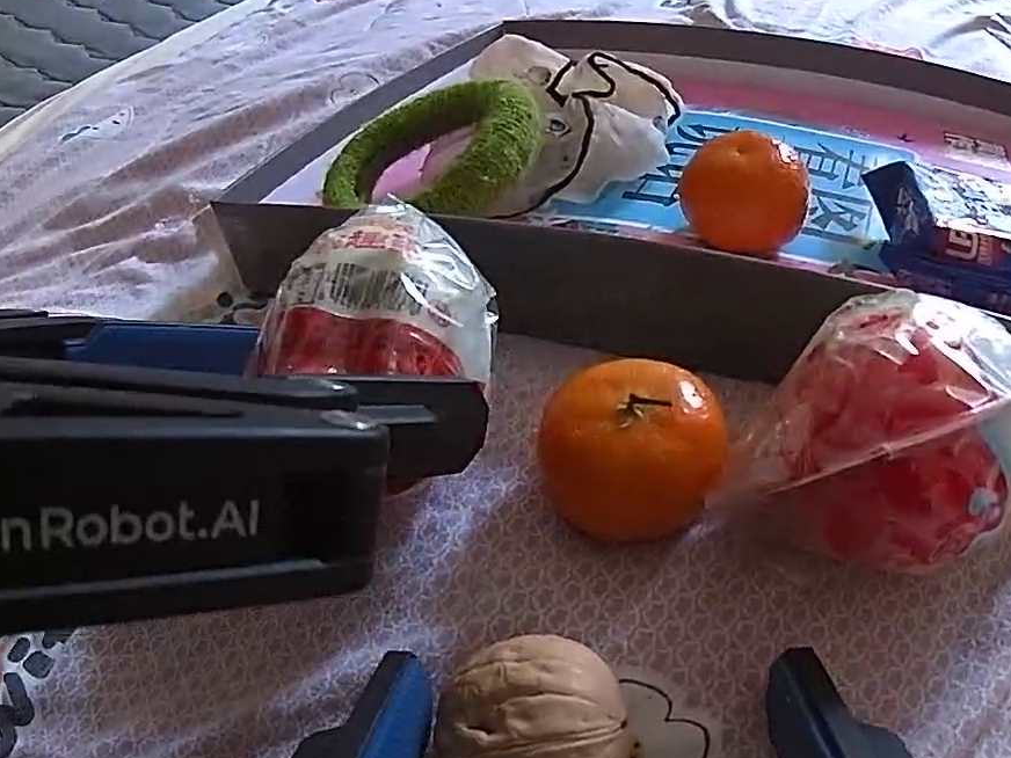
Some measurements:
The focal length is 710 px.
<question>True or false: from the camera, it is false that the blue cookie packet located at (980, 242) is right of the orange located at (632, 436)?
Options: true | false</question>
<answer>false</answer>
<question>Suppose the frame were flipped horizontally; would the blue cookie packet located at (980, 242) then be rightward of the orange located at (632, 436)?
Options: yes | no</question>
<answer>no</answer>
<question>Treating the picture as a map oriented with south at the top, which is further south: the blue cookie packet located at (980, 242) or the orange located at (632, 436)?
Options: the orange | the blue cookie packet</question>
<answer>the blue cookie packet</answer>
